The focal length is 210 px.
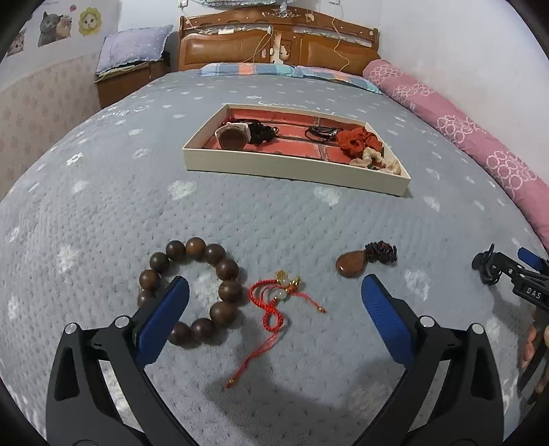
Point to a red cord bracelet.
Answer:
(275,302)

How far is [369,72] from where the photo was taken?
1.287m

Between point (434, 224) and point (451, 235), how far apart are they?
3.4cm

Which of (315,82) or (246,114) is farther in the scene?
(315,82)

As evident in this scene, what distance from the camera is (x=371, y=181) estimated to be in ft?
0.890

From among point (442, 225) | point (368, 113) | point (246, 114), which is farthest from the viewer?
point (368, 113)

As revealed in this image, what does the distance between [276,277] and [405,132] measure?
0.666 m

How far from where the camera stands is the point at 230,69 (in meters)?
1.107

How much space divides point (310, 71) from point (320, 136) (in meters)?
1.196

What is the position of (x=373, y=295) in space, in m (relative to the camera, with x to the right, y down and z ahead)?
(0.052, 0.040, 0.097)

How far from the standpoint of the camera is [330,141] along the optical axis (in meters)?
0.389

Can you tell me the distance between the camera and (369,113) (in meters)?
0.666

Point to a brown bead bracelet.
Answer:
(192, 288)

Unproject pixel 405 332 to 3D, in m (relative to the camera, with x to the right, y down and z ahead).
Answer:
(0.051, 0.045, 0.062)

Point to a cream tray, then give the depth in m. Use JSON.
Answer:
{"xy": [295, 168], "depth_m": 0.270}

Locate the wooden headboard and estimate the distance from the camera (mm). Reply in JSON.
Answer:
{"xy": [275, 45], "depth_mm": 1307}

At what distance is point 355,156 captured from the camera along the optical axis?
12.86 inches

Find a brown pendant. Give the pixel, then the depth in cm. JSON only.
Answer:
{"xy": [352, 264], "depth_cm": 18.4}

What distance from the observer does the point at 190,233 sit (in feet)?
0.672

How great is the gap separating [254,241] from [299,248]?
0.044 metres

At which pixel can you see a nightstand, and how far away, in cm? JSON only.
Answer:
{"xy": [124, 79], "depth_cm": 109.9}

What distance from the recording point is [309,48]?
1330mm

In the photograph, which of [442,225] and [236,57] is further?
[236,57]
